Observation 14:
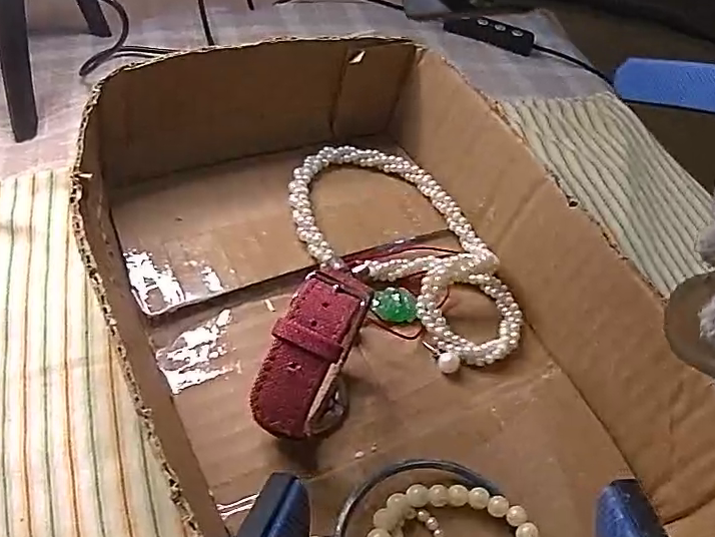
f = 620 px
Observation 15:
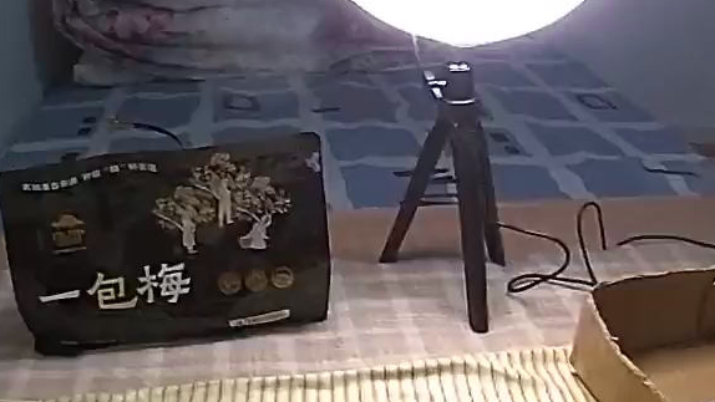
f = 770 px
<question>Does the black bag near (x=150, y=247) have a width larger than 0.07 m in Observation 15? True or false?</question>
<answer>True</answer>
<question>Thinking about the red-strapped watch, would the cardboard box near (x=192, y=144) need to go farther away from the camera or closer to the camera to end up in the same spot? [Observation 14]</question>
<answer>Closer</answer>
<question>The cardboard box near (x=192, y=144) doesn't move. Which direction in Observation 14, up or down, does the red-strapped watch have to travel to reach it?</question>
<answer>Up</answer>
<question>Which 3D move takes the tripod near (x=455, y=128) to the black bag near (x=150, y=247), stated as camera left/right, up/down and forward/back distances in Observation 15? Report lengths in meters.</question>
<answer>Left by 0.228 m, down by 0.093 m, back by 0.018 m</answer>
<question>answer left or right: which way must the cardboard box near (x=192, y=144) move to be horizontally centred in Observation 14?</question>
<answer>Right</answer>
